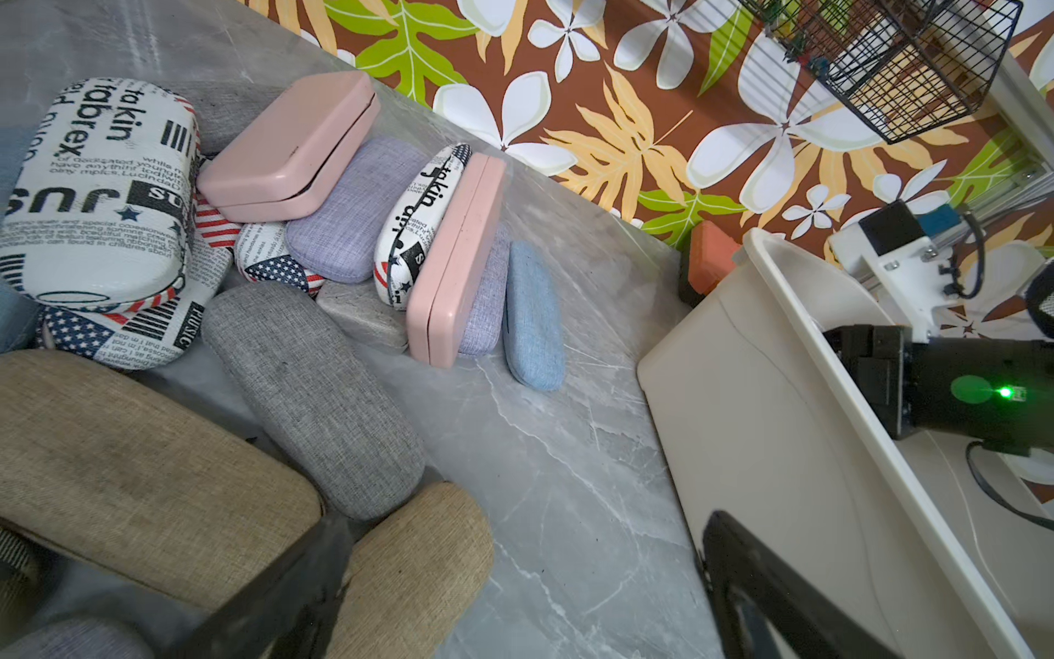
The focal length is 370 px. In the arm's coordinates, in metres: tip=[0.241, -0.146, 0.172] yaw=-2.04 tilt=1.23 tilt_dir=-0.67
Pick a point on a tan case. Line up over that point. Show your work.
Tan case: pixel (416, 548)
Spot straight below the gripper: (395, 596)
Error right in the picture ≈ 0.007 m
Error up in the picture ≈ 0.020 m
Picture right, in the arm's axes = (cos(yaw), sin(yaw)) = (cos(-2.04), sin(-2.04)) = (-0.452, -0.892)
Picture up, in the arm's axes = (-sin(yaw), cos(yaw)) = (0.892, -0.452)
Move = error right · picture right + error up · picture up = 0.007 · (-0.452, -0.892) + 0.020 · (0.892, -0.452) = (0.015, -0.015) m
Goal = tip + move = (0.241, -0.146) + (0.015, -0.015) = (0.256, -0.161) m
Length of the move = √(0.015² + (-0.015)²) = 0.021 m
Lined up before the move (within 0.02 m)? 0.021 ≥ 0.02, so no
